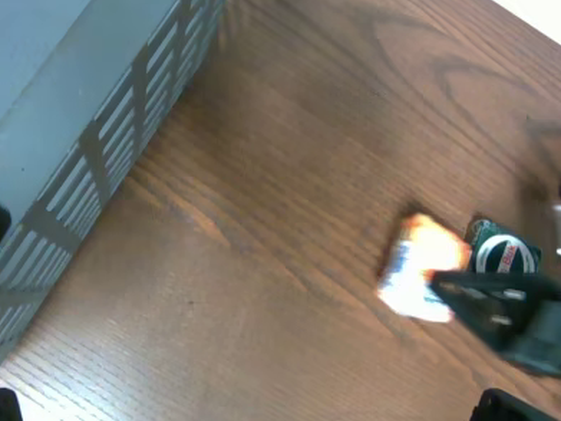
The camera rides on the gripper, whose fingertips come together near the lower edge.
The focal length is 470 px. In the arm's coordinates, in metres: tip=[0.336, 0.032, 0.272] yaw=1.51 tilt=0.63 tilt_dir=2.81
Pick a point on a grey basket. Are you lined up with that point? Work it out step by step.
Grey basket: at (59, 148)
Where the gripper would land, going straight down: (173, 348)
Error right in the picture ≈ -0.054 m
Error up in the picture ≈ 0.084 m
Picture right, in the arm's axes = (cos(yaw), sin(yaw)) = (cos(1.51), sin(1.51)) = (0.061, 0.998)
Picture up, in the arm's axes = (-sin(yaw), cos(yaw)) = (-0.998, 0.061)
Move = error right × picture right + error up × picture up = -0.054 × (0.061, 0.998) + 0.084 × (-0.998, 0.061) = (-0.087, -0.049) m
New position = tip + move = (0.336, 0.032) + (-0.087, -0.049) = (0.249, -0.017) m
Distance to move = √((-0.087)² + (-0.049)²) = 0.100 m
Lined up (within 0.02 m)? 0.100 ≥ 0.02, so no
